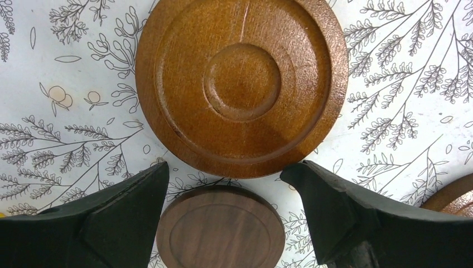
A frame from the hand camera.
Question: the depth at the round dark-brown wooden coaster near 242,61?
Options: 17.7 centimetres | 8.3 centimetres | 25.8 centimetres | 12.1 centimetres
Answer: 12.1 centimetres

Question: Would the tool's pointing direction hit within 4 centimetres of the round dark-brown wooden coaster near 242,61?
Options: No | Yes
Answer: No

